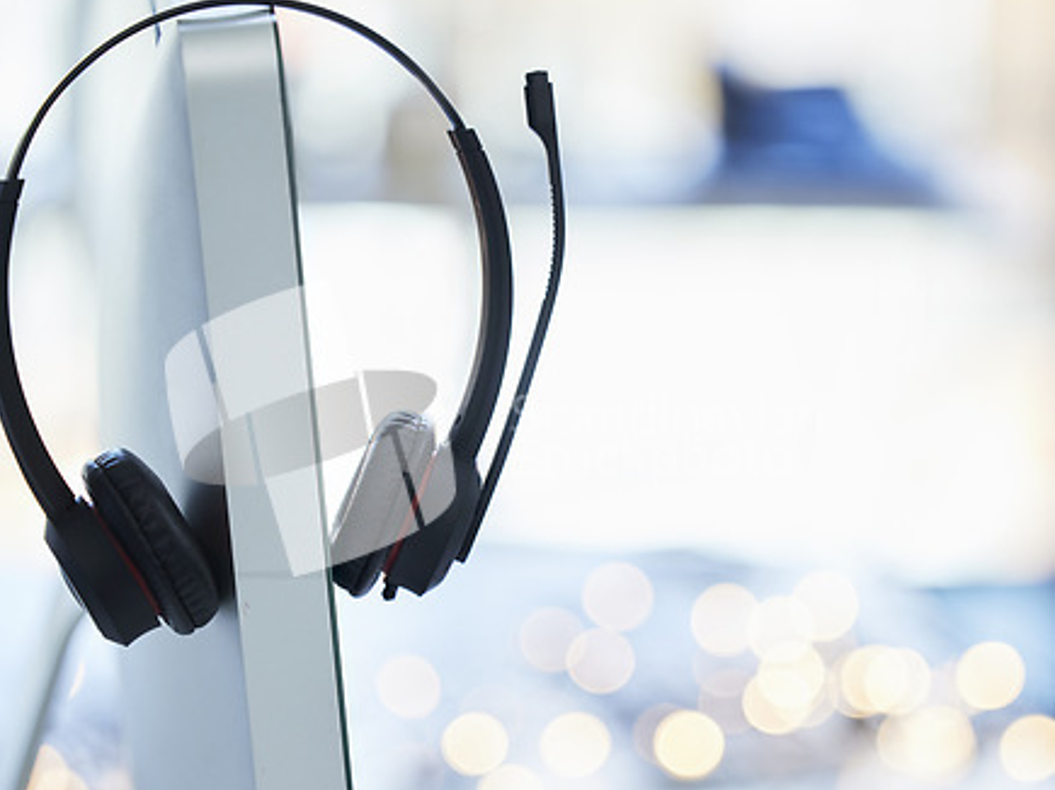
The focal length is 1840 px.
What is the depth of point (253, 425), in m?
0.458
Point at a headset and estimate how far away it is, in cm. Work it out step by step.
Location: (398, 456)
Edges: (54, 548), (563, 233)
Apparent size = sqrt((563 - 54)^2 + (548 - 233)^2) = 599 px
Actual size: about 18.2 cm
Depth = focal length * actual size / apparent size = 1840 * 18.2 / 599 = 55.9 cm
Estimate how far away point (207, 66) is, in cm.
47.2
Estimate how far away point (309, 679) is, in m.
0.465
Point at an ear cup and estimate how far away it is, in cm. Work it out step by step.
Location: (154, 536)
Edges: (103, 454), (204, 624)
Apparent size = sqrt((204 - 103)^2 + (624 - 454)^2) = 198 px
Actual size: about 5.8 cm
Depth = focal length * actual size / apparent size = 1840 * 5.8 / 198 = 53.9 cm
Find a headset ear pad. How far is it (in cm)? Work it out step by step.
Location: (381, 500)
Edges: (345, 590), (415, 415)
Apparent size = sqrt((415 - 345)^2 + (590 - 415)^2) = 188 px
Actual size: about 5.7 cm
Depth = focal length * actual size / apparent size = 1840 * 5.7 / 188 = 55.8 cm
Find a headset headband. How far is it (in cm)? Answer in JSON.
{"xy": [6, 229], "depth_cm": 55.7}
